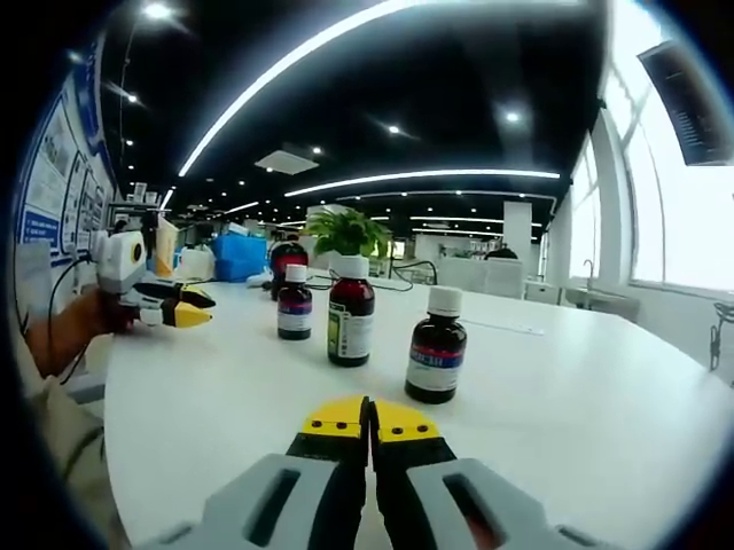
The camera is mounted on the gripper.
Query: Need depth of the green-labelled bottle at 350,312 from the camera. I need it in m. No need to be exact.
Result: 0.24 m.
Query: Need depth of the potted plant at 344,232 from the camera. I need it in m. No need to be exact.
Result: 0.95 m.
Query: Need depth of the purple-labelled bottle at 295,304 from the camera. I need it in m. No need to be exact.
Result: 0.30 m.
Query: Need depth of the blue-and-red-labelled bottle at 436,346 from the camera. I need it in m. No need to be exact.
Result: 0.19 m.
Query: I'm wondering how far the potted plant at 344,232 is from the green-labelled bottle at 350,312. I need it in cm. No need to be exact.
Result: 76 cm.
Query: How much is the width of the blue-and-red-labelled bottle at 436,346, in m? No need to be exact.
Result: 0.05 m.
